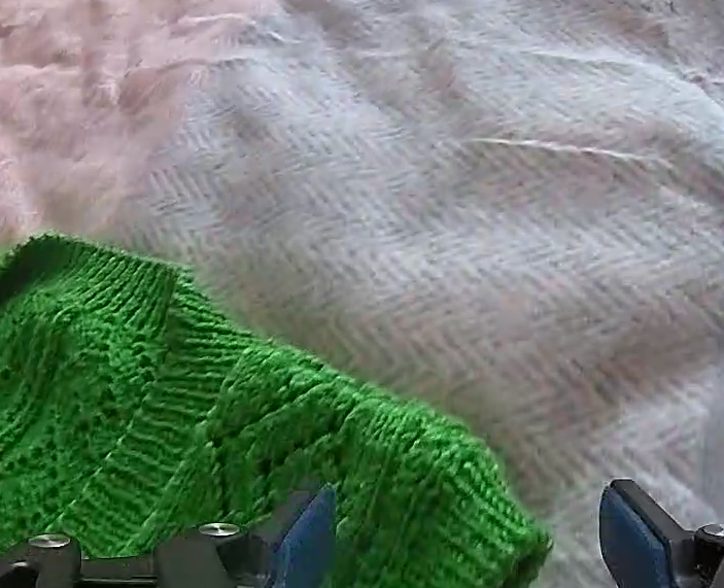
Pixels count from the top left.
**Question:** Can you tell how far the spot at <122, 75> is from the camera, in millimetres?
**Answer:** 353 millimetres

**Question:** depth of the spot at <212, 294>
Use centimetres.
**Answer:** 24.6 centimetres

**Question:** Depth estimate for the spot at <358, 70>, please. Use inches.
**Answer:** 11.4 inches

